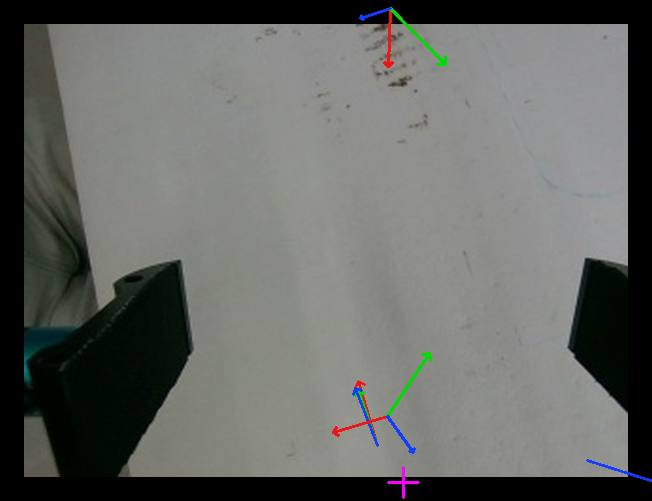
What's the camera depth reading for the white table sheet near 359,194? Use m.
0.270 m or so.
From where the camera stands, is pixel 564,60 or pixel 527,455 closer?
Going with pixel 527,455.
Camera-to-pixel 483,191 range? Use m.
Its depth is about 0.262 m.
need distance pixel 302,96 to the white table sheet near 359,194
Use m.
My estimate is 0.083 m.
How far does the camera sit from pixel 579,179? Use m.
Close to 0.257 m.
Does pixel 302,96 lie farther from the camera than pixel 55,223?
no
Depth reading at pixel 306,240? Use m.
Roughly 0.267 m.
